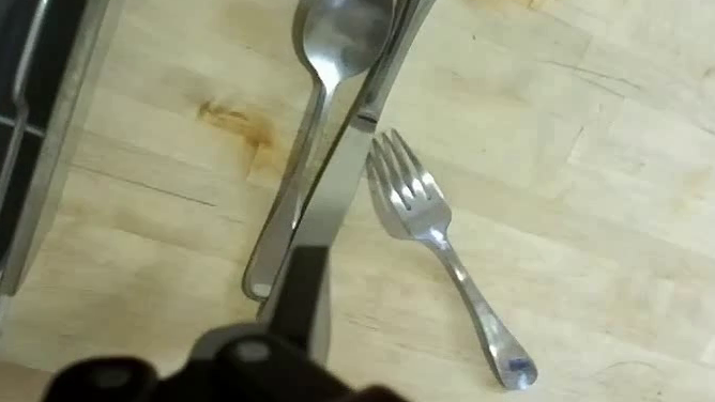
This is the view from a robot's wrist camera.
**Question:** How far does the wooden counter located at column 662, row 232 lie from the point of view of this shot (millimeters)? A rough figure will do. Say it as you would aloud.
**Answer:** four hundred seventy-two millimetres

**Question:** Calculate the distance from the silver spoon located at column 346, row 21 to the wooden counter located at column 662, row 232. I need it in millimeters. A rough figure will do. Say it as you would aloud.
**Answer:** two hundred thirty-seven millimetres

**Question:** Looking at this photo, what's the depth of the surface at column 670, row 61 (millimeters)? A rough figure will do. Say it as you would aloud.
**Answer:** four hundred twenty-nine millimetres

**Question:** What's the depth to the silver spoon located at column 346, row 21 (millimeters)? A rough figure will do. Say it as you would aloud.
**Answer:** three hundred seventy-eight millimetres

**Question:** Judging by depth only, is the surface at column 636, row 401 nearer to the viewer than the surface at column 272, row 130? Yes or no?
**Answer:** no

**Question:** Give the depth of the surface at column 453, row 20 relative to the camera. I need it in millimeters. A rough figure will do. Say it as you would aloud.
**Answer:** four hundred two millimetres

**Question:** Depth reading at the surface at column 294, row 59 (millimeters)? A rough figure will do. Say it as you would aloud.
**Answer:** three hundred ninety-eight millimetres

